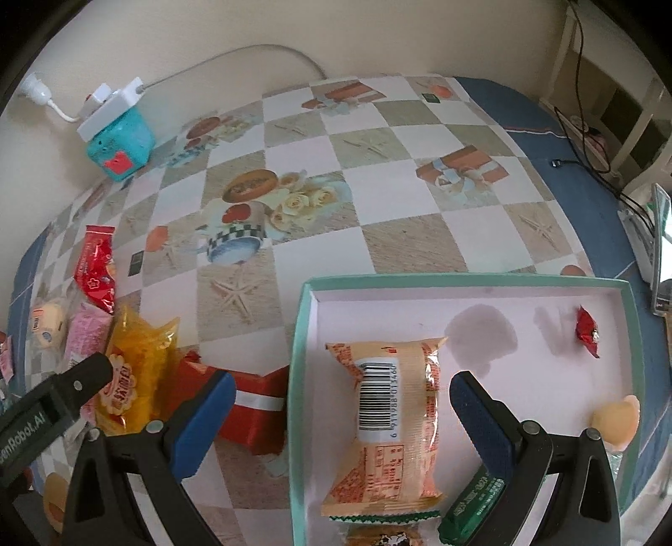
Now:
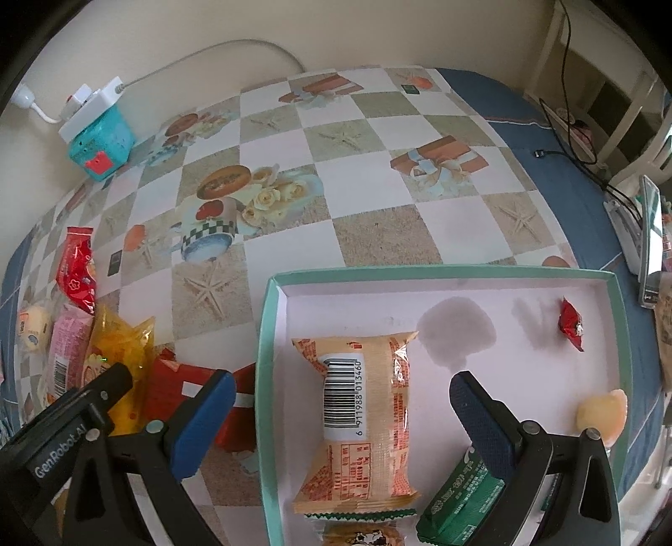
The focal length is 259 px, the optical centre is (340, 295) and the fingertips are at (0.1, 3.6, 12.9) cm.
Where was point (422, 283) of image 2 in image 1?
[450, 291]
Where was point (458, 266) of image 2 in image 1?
[483, 275]
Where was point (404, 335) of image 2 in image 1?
[434, 341]
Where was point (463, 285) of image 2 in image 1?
[488, 293]
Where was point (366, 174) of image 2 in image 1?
[393, 183]
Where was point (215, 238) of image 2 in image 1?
[243, 241]
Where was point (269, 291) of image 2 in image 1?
[304, 296]
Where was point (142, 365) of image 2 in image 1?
[163, 366]
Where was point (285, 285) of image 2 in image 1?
[318, 290]
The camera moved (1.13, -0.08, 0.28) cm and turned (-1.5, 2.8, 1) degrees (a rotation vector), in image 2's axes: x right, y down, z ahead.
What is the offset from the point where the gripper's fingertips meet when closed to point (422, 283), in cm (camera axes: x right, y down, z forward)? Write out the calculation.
Match in image 1: (450, 291)
Lens distortion: too large to triangulate
Estimated depth ≈ 15.1 cm
Right of the camera = (x - centre x) × depth / focal length = (422 - 340) × 15.1 / 259 = 4.8 cm
Down from the camera = (y - centre y) × depth / focal length = (283 - 295) × 15.1 / 259 = -0.7 cm
From the fingertips = (right, down, depth) - fingertips = (4.8, -0.7, 15.1) - (0.1, 3.6, 12.9) = (4.7, -4.3, 2.2) cm
Between the fingers? no
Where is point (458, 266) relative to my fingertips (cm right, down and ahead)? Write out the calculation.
Match in image 1: (483, 275)
Lens distortion: too large to triangulate
Estimated depth ≈ 13.7 cm
Right of the camera ≈ 6.8 cm
Down from the camera ≈ -1.7 cm
From the fingertips = (right, down, depth) - fingertips = (6.8, -1.7, 13.7) - (0.1, 3.6, 12.9) = (6.7, -5.3, 0.8) cm
Between the fingers? no
